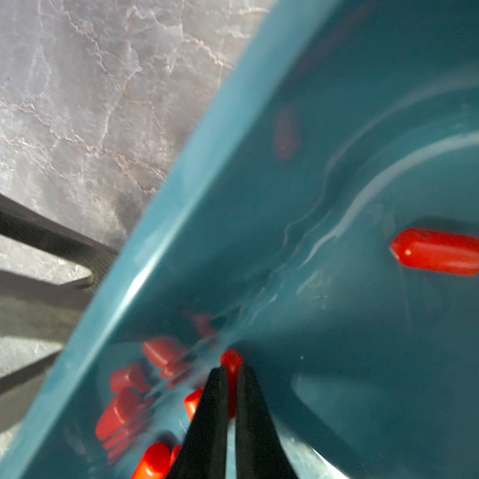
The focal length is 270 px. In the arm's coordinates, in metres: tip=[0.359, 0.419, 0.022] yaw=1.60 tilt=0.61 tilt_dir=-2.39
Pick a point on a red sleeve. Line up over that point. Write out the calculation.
Red sleeve: at (231, 359)
Going straight down, the gripper lands at: (234, 380)
Gap right in the picture: about 0.000 m
Gap up in the picture: about 0.010 m
Picture right, in the arm's axes = (cos(yaw), sin(yaw)) = (cos(1.60), sin(1.60)) = (-0.029, 1.000)
Picture up, in the arm's axes = (-sin(yaw), cos(yaw)) = (-1.000, -0.029)
Move = gap right * picture right + gap up * picture up = 0.000 * (-0.029, 1.000) + 0.010 * (-1.000, -0.029) = (-0.010, 0.000) m
Target = tip + move = (0.359, 0.419) + (-0.010, 0.000) = (0.349, 0.419) m
Length of the move = sqrt((-0.010)^2 + 0.000^2) = 0.010 m
Lined up before the move (within 0.02 m)? 0.010 < 0.02, so yes
